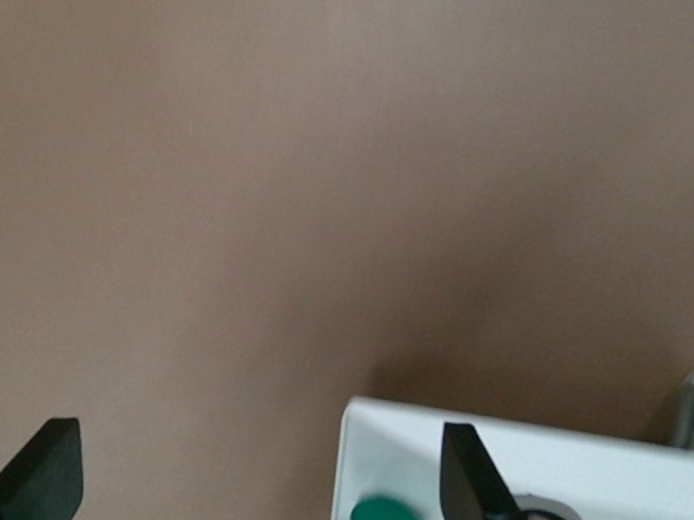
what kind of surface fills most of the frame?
a plain, smooth brown surface
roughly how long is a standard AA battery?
A standard AA battery is about 50 mm long.
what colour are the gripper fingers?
black
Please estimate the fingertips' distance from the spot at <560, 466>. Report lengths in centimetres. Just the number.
19.1
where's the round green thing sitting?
in the white box or tray
